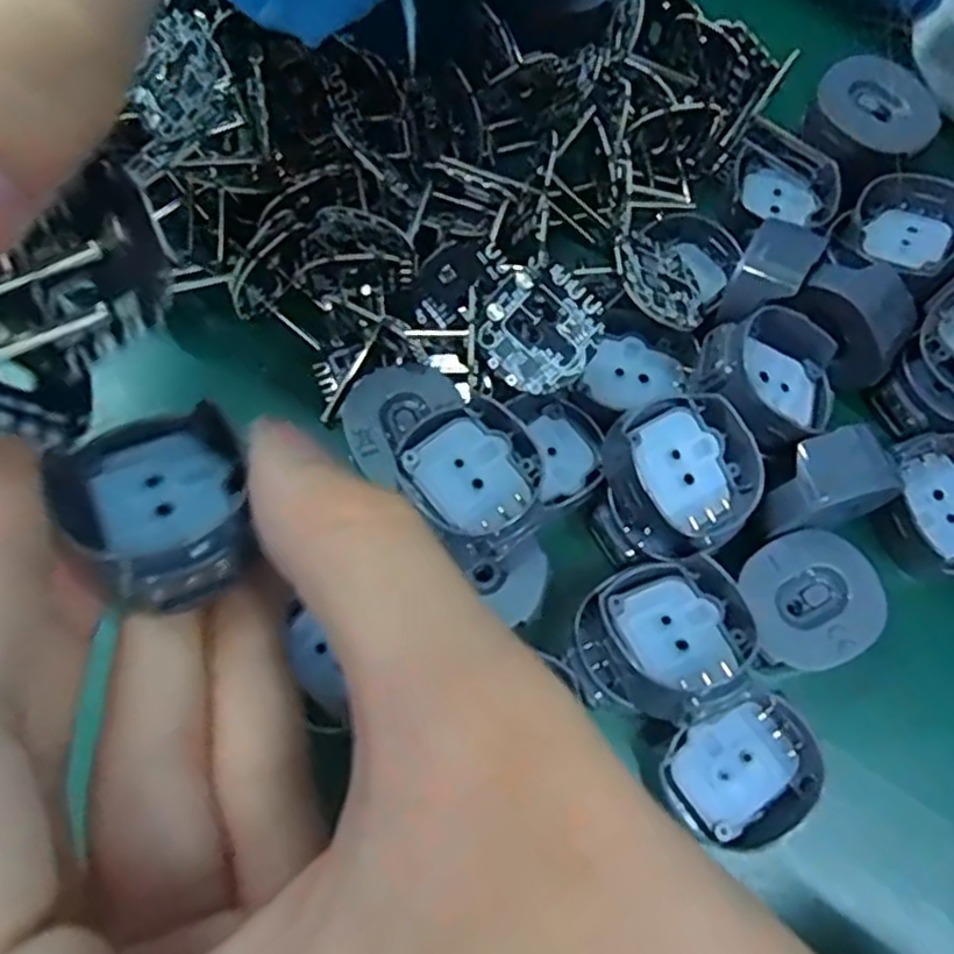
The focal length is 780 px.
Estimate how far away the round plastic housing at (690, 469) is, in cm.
15.1
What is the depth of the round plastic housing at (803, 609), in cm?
14.8
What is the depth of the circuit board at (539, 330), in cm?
15.1
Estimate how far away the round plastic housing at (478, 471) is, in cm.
14.5
